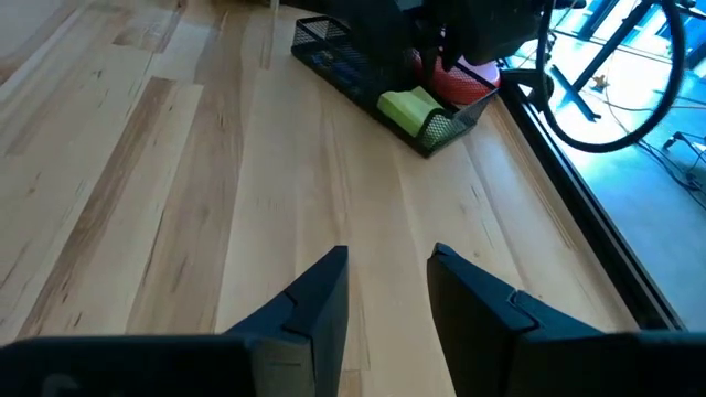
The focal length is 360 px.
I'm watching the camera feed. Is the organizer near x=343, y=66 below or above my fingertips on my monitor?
The organizer near x=343, y=66 appears above the fingertips in the shot.
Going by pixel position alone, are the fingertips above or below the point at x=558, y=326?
The fingertips appear above the point at x=558, y=326 in the shot.
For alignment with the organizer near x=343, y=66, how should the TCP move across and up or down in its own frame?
Move the gripper 3.0 centimeters left and 5.4 centimeters up.
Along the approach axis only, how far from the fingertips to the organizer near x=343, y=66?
The organizer near x=343, y=66 is 31.7 centimeters ahead.
